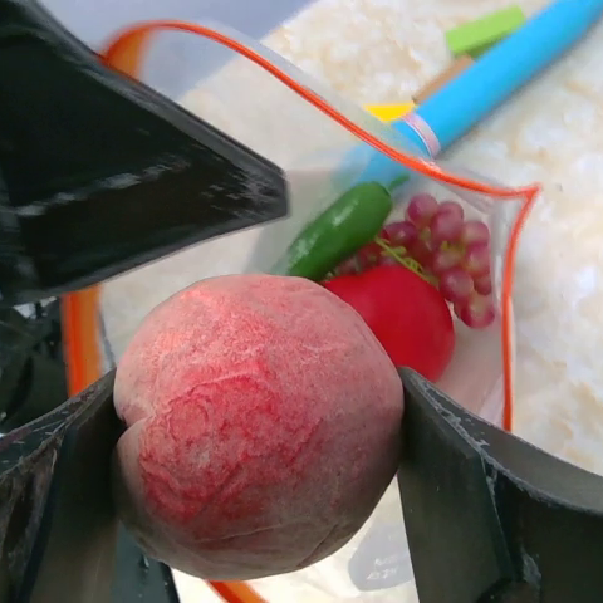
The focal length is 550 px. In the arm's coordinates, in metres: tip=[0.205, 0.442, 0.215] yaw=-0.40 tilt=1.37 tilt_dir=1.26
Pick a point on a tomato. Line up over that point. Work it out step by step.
Tomato: at (401, 313)
Spot straight below the gripper: (266, 379)
Offset right in the image ≈ 0.022 m
Offset up in the image ≈ 0.077 m
Image right, in the arm's axes = (cos(yaw), sin(yaw)) = (cos(-0.40), sin(-0.40)) = (0.921, -0.389)
Image up, in the arm's axes = (-sin(yaw), cos(yaw)) = (0.389, 0.921)
Move = offset right · image right + offset up · image up = 0.022 · (0.921, -0.389) + 0.077 · (0.389, 0.921) = (0.050, 0.062) m
New position = tip + move = (0.205, 0.442) + (0.050, 0.062) = (0.255, 0.504) m
Length of the move = √(0.050² + 0.062²) = 0.080 m
Lined up before the move (within 0.02 m)? 0.080 ≥ 0.02, so no
